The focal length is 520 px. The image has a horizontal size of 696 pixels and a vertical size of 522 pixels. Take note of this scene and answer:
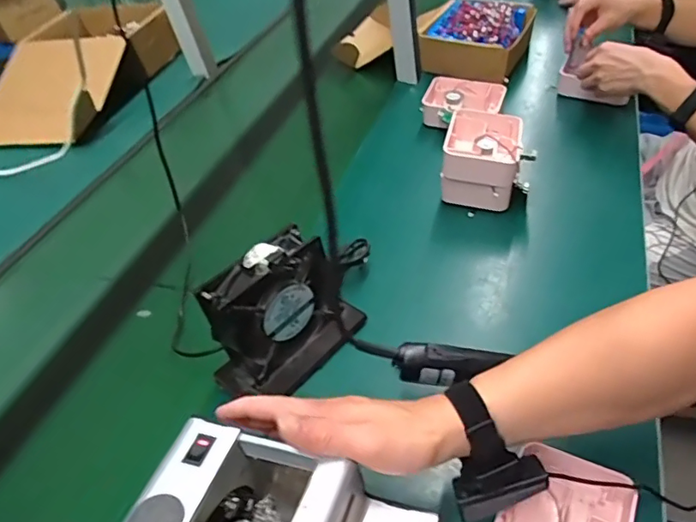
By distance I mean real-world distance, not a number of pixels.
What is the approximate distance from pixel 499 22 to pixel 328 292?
0.69 metres

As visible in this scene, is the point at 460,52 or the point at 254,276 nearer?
the point at 254,276

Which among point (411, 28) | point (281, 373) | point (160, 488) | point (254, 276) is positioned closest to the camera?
point (160, 488)

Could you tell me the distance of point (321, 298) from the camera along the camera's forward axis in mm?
556

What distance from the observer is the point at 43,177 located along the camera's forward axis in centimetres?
98.8

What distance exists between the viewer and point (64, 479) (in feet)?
2.15

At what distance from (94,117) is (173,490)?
884 millimetres

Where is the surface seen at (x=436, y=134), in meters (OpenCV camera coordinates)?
(0.153, -0.214, 0.868)

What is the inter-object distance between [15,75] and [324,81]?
1.928 ft

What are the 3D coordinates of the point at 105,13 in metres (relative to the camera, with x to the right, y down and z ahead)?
(-0.516, -0.541, 1.260)

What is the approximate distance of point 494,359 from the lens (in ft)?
1.55

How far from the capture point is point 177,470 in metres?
0.35

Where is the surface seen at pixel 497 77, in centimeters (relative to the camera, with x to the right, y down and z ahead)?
(28.1, -34.1, 94.2)

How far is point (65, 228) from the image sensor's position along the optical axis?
0.81 m

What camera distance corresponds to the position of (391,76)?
1.02m

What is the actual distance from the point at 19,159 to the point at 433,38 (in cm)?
74.8

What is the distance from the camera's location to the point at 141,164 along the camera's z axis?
2.760ft

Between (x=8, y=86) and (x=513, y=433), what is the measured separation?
3.851 feet

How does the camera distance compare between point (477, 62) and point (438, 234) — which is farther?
point (477, 62)

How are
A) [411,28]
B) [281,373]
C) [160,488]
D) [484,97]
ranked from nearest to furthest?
1. [160,488]
2. [281,373]
3. [484,97]
4. [411,28]

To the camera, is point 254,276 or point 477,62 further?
point 477,62

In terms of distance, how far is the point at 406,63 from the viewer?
100.5cm

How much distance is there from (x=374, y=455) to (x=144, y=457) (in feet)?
1.52
